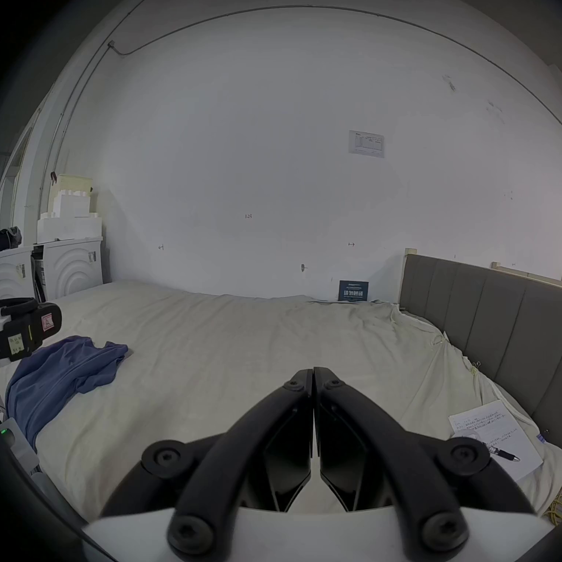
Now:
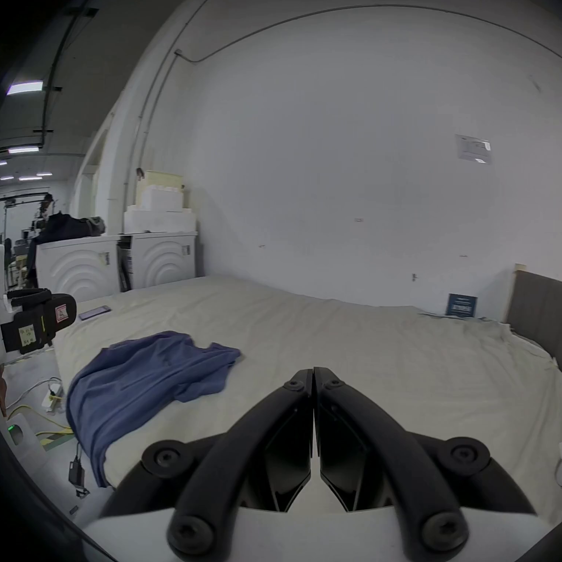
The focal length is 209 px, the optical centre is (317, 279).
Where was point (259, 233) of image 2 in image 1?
[157, 234]
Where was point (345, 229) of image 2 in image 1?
[235, 225]
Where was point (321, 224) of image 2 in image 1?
[213, 222]
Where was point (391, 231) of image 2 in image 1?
[279, 225]
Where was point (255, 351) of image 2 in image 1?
[142, 347]
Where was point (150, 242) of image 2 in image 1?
[59, 250]
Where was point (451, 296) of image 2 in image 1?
[342, 282]
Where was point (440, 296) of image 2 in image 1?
[331, 284]
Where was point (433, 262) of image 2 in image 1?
[321, 252]
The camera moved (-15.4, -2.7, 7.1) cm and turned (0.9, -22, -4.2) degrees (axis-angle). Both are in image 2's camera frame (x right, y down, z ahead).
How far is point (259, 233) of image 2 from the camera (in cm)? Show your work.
In image 1: (157, 234)
Lens distortion: too large to triangulate
Estimated depth ~ 139.0 cm
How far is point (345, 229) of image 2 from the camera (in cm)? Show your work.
In image 1: (235, 225)
Lens distortion: too large to triangulate
Estimated depth ~ 117.7 cm
